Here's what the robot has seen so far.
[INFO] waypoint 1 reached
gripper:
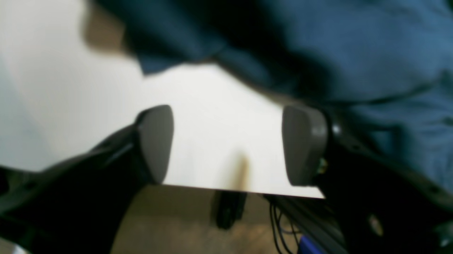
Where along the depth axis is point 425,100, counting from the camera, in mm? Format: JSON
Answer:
{"estimate_mm": 196}
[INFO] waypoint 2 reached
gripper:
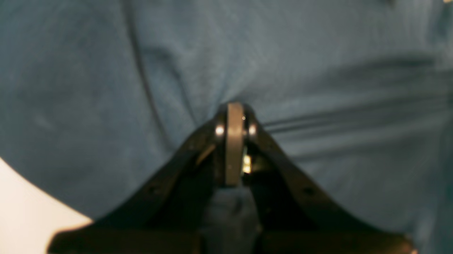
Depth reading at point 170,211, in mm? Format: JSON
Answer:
{"estimate_mm": 61}
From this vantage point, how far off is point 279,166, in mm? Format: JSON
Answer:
{"estimate_mm": 74}
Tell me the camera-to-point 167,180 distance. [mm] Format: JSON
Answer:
{"estimate_mm": 67}
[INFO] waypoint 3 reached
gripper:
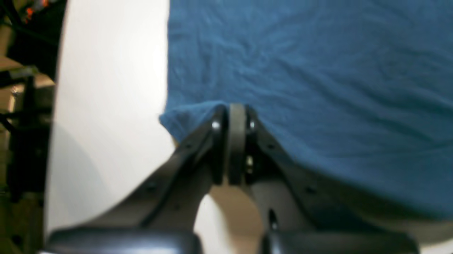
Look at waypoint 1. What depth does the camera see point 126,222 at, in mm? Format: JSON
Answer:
{"estimate_mm": 873}
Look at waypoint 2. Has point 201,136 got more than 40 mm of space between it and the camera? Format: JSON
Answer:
{"estimate": true}
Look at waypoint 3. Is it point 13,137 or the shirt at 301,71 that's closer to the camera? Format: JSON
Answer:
{"estimate": "shirt at 301,71"}
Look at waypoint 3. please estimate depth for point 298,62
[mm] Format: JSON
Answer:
{"estimate_mm": 234}
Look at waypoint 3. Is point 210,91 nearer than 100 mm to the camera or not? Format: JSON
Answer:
{"estimate": false}
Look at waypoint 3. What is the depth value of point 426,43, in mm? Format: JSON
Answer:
{"estimate_mm": 203}
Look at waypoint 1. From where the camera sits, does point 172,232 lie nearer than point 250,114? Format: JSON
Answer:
{"estimate": false}
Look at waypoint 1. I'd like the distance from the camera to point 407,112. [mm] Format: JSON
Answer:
{"estimate_mm": 192}
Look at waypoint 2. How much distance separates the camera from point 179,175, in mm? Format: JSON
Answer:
{"estimate_mm": 70}
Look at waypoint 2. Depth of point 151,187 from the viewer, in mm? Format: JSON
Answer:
{"estimate_mm": 63}
